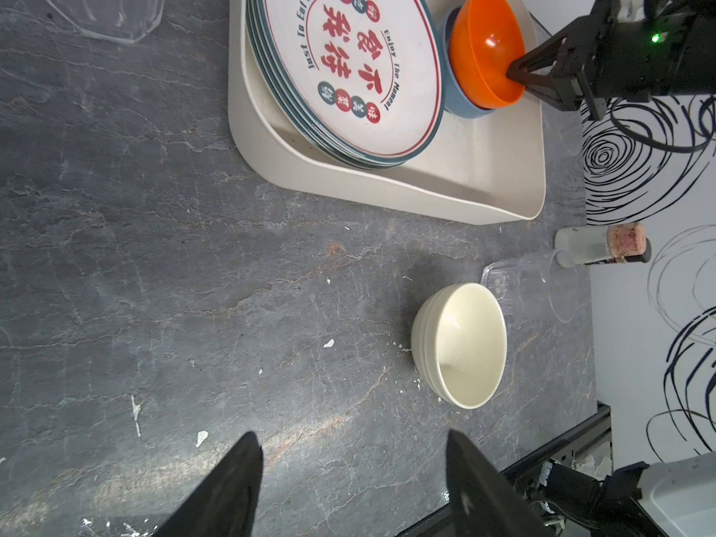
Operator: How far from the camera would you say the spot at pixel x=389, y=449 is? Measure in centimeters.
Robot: The spot at pixel x=389, y=449 sits about 31 centimeters away.
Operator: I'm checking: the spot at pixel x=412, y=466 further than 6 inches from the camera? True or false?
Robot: true
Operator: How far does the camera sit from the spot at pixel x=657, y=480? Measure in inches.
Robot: I'd estimate 14 inches.
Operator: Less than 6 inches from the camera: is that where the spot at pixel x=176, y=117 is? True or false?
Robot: false
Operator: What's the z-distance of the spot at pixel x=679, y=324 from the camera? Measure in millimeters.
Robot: Around 574 millimeters.
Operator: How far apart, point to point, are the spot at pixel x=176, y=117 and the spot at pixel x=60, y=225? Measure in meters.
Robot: That's roughly 0.10 meters.
